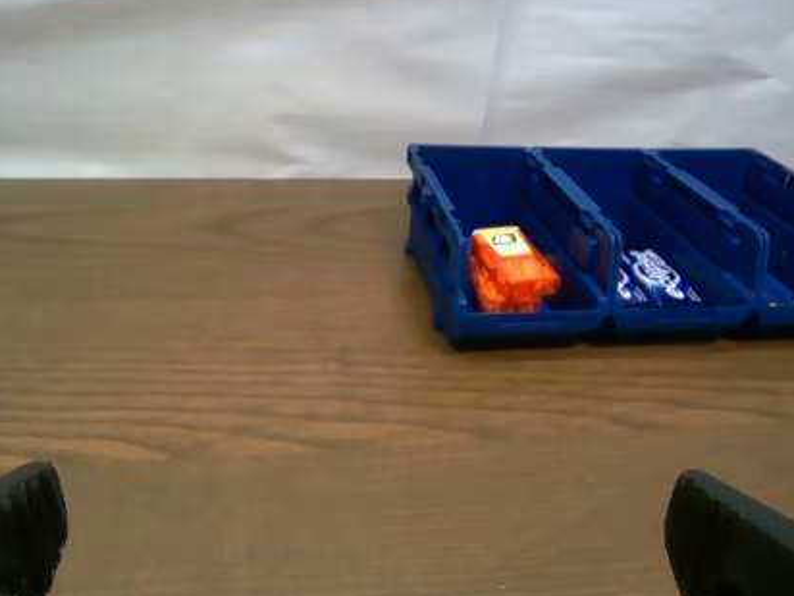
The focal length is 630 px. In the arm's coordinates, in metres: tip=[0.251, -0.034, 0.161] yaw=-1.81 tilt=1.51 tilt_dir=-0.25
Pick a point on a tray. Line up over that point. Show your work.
Tray: pixel (523, 321)
Spot straight below the gripper: below the picture
Offset right in the picture ≈ 0.097 m
Offset up in the picture ≈ 0.253 m
Picture right, in the arm's axes = (cos(yaw), sin(yaw)) = (cos(-1.81), sin(-1.81)) = (-0.237, -0.972)
Picture up, in the arm's axes = (-sin(yaw), cos(yaw)) = (0.972, -0.237)
Move = offset right × picture right + offset up × picture up = 0.097 × (-0.237, -0.972) + 0.253 × (0.972, -0.237) = (0.223, -0.154) m
Goal = tip + move = (0.251, -0.034) + (0.223, -0.154) = (0.474, -0.188) m
Distance to move = √(0.223² + (-0.154)²) = 0.271 m
Lined up already (within 0.02 m)? 0.271 ≥ 0.02, so no
